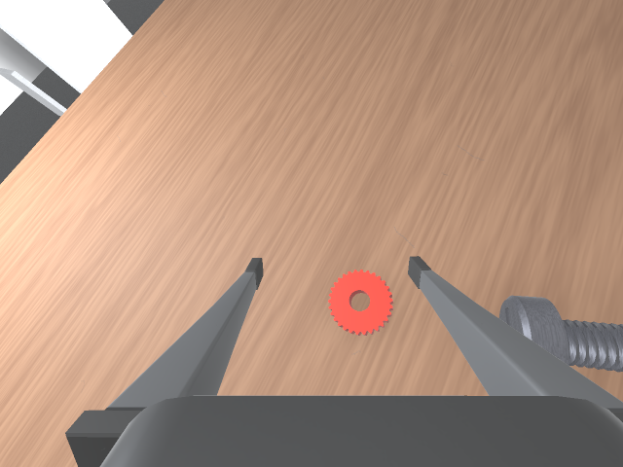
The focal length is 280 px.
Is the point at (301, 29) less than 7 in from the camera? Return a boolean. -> False
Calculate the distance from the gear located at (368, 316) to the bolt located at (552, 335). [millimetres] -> Best guess: 82 mm.
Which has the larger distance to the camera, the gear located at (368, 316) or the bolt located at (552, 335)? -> That would be the gear.
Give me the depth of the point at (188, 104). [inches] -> Approximately 12.8 in.
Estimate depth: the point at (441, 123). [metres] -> That's 0.212 m.
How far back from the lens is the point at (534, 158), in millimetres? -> About 180 mm.
